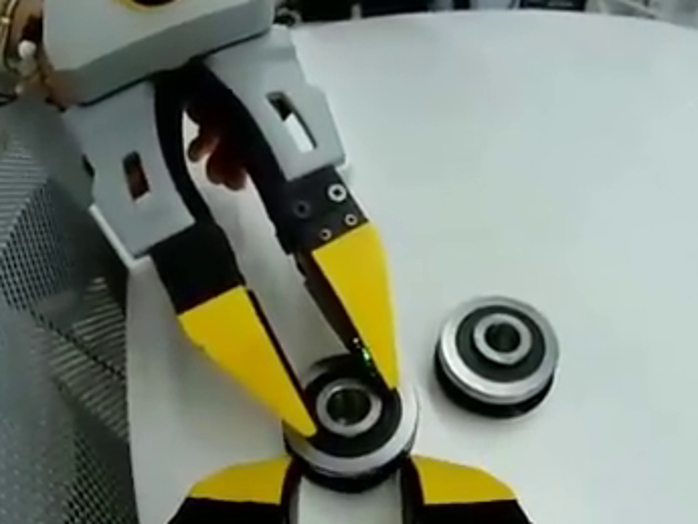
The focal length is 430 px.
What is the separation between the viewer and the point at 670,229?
0.637 feet

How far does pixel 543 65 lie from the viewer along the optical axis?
37.5cm

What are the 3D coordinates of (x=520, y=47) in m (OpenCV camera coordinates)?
(0.198, -0.244, 0.419)

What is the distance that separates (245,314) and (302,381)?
0.033m

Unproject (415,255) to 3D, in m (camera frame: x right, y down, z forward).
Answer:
(0.030, -0.003, 0.194)

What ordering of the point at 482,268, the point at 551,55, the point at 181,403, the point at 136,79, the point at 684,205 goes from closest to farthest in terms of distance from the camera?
the point at 136,79 < the point at 181,403 < the point at 482,268 < the point at 684,205 < the point at 551,55

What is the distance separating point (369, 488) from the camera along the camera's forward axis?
121 mm

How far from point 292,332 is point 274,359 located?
0.056 m

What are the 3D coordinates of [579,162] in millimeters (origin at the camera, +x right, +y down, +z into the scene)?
(149, -63, 243)

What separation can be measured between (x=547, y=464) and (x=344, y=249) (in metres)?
0.098

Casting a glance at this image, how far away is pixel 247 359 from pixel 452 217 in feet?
0.449

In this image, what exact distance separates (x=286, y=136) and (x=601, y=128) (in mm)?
271

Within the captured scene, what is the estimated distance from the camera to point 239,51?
12.1cm

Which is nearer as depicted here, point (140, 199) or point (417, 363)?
point (140, 199)

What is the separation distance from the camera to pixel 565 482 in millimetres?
115

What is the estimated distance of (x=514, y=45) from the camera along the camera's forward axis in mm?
425

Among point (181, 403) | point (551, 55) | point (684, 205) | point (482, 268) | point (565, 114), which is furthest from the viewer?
point (551, 55)

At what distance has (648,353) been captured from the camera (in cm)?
14.4

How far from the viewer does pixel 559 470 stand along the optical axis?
0.388 ft

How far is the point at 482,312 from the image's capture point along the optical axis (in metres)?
0.146

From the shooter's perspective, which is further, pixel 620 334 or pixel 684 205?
pixel 684 205

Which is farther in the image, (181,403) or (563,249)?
(563,249)

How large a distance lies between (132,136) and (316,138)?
0.057 meters
